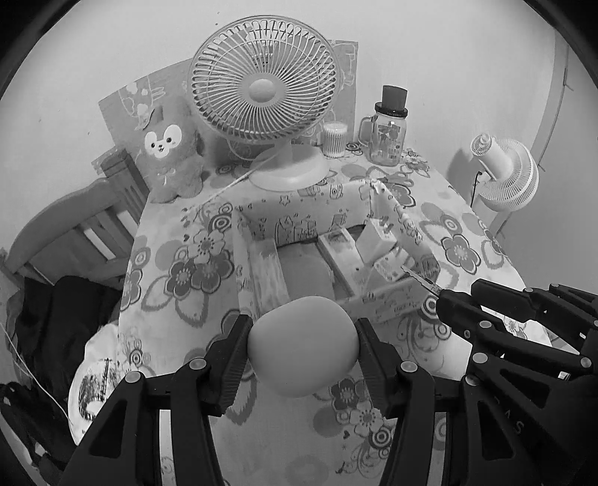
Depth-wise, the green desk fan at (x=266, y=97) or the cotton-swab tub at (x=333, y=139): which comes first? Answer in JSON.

{"value": "green desk fan"}

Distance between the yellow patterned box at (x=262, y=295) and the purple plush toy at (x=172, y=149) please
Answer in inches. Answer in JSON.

{"value_in": 13.9}

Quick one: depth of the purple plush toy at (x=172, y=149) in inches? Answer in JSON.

{"value_in": 14.1}

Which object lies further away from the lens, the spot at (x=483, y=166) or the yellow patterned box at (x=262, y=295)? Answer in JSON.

{"value": "spot at (x=483, y=166)"}

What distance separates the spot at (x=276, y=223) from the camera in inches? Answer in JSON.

{"value_in": 11.2}

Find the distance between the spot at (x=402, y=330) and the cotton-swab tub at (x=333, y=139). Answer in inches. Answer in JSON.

{"value_in": 16.1}

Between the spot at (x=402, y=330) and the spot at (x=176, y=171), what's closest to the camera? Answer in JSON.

{"value": "spot at (x=402, y=330)"}

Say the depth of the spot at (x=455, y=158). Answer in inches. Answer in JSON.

{"value_in": 25.9}

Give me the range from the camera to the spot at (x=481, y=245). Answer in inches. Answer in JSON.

{"value_in": 12.9}

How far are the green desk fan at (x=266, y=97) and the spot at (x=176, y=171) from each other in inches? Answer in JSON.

{"value_in": 9.9}

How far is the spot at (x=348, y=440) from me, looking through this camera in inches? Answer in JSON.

{"value_in": 7.5}

